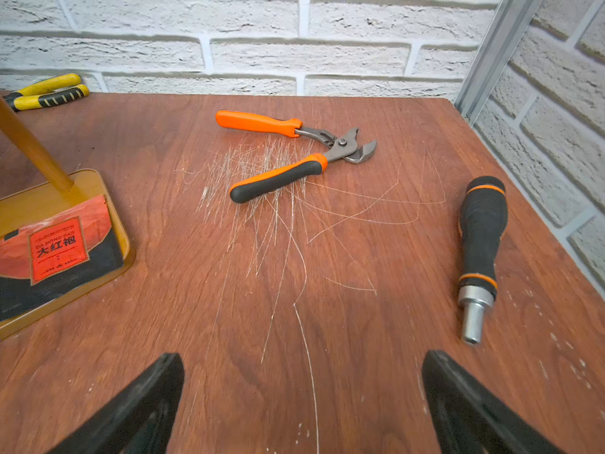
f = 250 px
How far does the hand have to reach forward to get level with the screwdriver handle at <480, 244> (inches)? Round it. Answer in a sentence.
The remaining forward travel before the fingers are even with the screwdriver handle at <480, 244> is 5 inches.
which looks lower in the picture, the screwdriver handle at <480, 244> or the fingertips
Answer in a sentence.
In the picture, the fingertips appear lower than the screwdriver handle at <480, 244>.
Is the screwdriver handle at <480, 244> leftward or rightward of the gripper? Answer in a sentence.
To center on the screwdriver handle at <480, 244>, the arm must translate right.
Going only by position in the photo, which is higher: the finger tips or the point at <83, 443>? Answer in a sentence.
In the photo, the finger tips appear higher than the point at <83, 443>.
